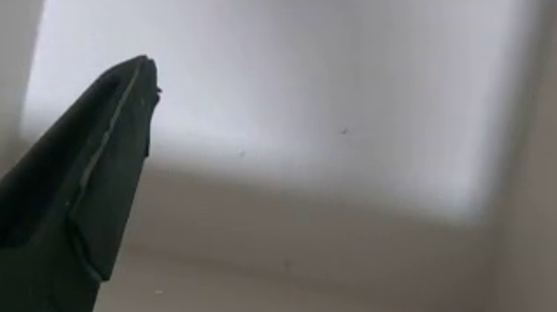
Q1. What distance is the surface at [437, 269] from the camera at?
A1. 37.6 cm

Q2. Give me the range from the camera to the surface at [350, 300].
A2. 37.8 cm

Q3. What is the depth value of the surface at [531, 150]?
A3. 33.2 cm

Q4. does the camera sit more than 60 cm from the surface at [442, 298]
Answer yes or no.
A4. no

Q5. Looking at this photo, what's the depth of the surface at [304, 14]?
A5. 35.1 cm

